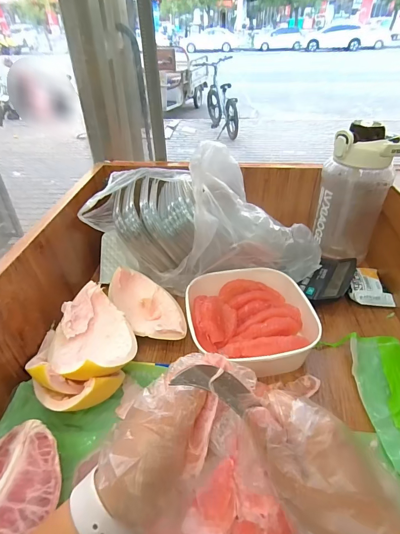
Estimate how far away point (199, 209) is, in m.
0.41
